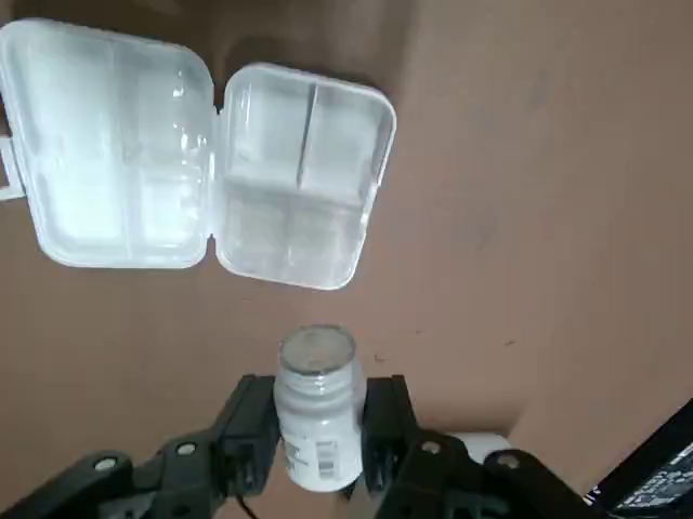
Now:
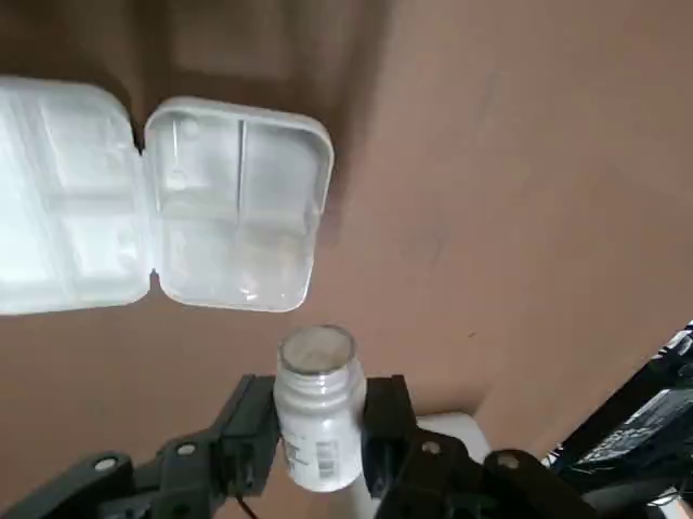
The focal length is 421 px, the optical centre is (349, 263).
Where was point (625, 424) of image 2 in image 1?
[670, 464]
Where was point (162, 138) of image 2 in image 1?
[237, 102]
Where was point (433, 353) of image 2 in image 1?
[470, 359]
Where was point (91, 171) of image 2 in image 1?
[170, 129]
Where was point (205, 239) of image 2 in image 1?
[263, 207]
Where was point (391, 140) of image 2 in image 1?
[447, 124]
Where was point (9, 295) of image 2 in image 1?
[78, 247]
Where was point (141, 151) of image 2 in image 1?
[218, 113]
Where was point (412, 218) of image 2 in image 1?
[460, 208]
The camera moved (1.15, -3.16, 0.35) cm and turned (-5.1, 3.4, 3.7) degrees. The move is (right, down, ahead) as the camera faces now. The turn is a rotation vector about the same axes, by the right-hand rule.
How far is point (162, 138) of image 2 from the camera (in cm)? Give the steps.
In image 1: (237, 102)
Lens distortion: small
With the camera's turn undone = (237, 102) rotated by (5.1, -3.4, -3.7) degrees = (193, 63)
Disparity in y = 63 - 138 = -75 px
Pixels from centre = 63 - 263 = -200 px
Depth = (focal length * move down - pixels from centre * move ahead) / disparity = (421 * (-3.16) - (-200) * 0.35) / (-75) = (-1330.36 - (-70)) / (-75) = -1260.36 / (-75) = 16.8 cm
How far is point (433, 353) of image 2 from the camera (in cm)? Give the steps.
In image 1: (470, 359)
Lens distortion: small
With the camera's turn undone = (470, 359) rotated by (5.1, -3.4, -3.7) degrees = (446, 312)
Disparity in y = 312 - 353 = -41 px
Pixels from centre = 312 - 263 = 49 px
Depth = (focal length * move down - pixels from centre * move ahead) / disparity = (421 * (-3.16) - 49 * 0.35) / (-41) = (-1330.36 - 17.15) / (-41) = -1347.51 / (-41) = 32.9 cm
